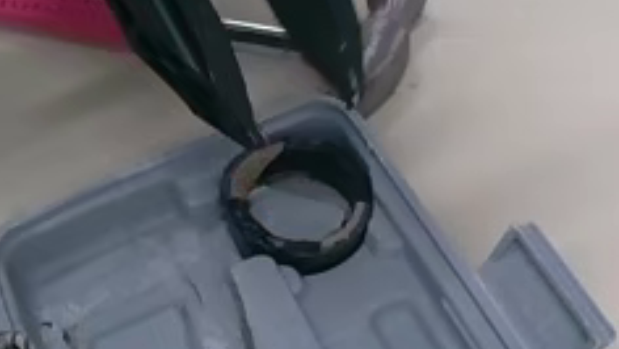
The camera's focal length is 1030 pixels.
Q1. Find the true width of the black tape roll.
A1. 1.7 inches.

